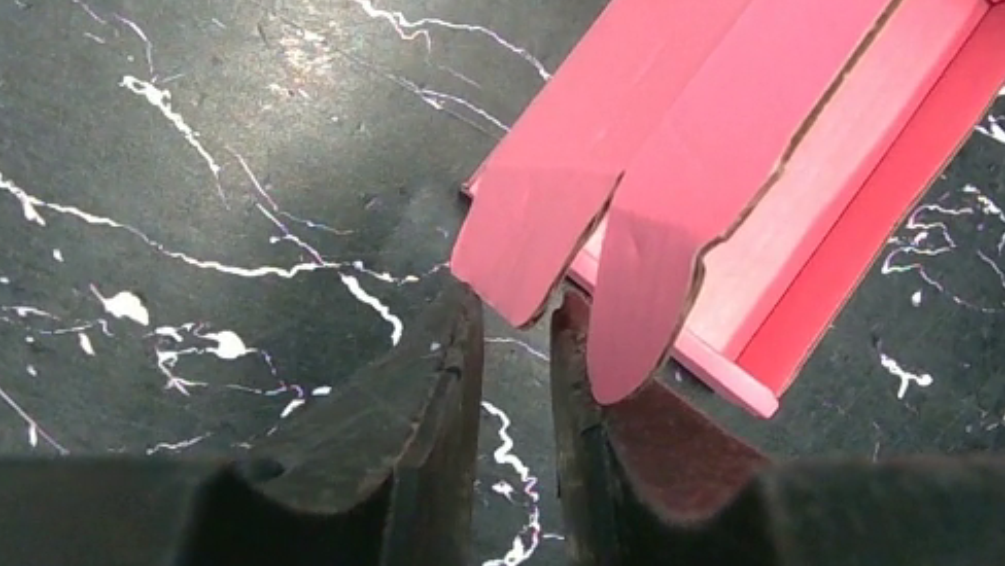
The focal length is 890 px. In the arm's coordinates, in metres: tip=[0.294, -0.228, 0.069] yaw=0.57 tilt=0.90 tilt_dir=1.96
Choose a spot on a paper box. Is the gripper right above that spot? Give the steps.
Paper box: pixel (721, 153)
Going straight down, the gripper lands at: (466, 277)
Error right in the picture ≈ 0.015 m
Error up in the picture ≈ 0.023 m
Picture right, in the arm's axes = (cos(yaw), sin(yaw)) = (cos(0.57), sin(0.57)) = (0.842, 0.540)
Picture up, in the arm's axes = (-sin(yaw), cos(yaw)) = (-0.540, 0.842)
Move = error right * picture right + error up * picture up = 0.015 * (0.842, 0.540) + 0.023 * (-0.540, 0.842) = (0.000, 0.027) m
Goal = tip + move = (0.294, -0.228) + (0.000, 0.027) = (0.294, -0.201) m
Length of the move = sqrt(0.000^2 + 0.027^2) = 0.027 m
Lined up (within 0.02 m)? 0.027 >= 0.02, so no
